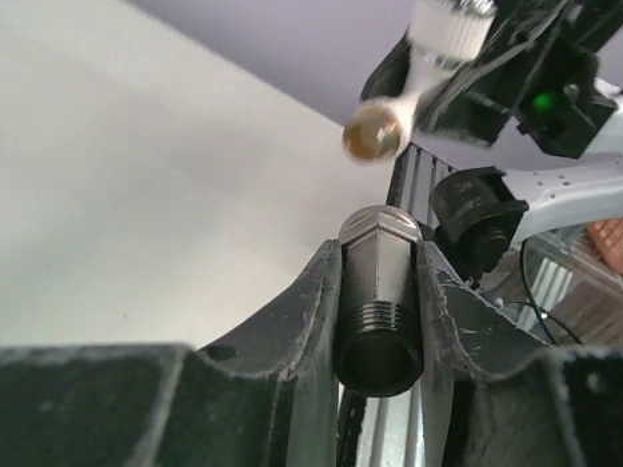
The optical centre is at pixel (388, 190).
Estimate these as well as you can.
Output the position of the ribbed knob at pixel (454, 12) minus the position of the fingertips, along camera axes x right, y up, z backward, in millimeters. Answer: [32, 99, -85]
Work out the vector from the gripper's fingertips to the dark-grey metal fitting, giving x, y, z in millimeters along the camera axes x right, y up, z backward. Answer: [0, -12, 39]
